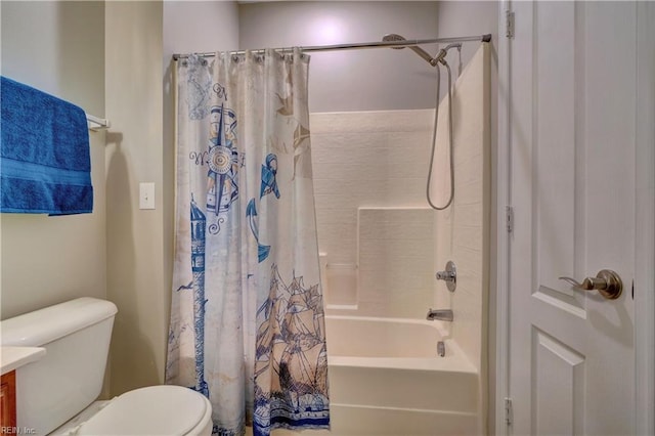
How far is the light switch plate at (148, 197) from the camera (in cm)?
136.2
